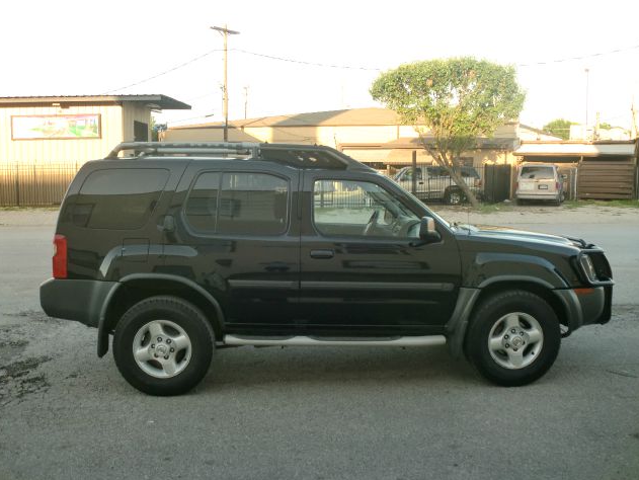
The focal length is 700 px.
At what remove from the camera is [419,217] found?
5219 millimetres

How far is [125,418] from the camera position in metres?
4.61

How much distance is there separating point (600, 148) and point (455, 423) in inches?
1292

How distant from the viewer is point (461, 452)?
4.02 metres

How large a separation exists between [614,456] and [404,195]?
2271 millimetres

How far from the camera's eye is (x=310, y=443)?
416 centimetres

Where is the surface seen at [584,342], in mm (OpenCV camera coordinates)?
(2450, 949, 6474)

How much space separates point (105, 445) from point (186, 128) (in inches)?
1819

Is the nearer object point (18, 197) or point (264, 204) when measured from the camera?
point (264, 204)

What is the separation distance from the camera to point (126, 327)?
4983 millimetres

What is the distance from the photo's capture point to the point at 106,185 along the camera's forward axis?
522cm

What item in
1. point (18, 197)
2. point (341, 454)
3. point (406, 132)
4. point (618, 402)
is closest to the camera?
point (341, 454)

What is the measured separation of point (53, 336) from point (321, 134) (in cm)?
3988

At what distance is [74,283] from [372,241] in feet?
7.18

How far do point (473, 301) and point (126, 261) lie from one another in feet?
8.26

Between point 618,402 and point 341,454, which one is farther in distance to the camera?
point 618,402

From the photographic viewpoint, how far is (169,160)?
5226 millimetres

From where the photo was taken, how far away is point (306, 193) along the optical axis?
515cm

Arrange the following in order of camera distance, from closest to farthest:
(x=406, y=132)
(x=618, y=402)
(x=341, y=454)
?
(x=341, y=454) < (x=618, y=402) < (x=406, y=132)

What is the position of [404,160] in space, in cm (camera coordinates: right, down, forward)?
(477, -446, 3928)

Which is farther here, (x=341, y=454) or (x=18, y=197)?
(x=18, y=197)

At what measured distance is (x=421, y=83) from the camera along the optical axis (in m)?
28.0

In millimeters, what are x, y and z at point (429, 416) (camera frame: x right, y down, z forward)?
(726, 1162, 4610)
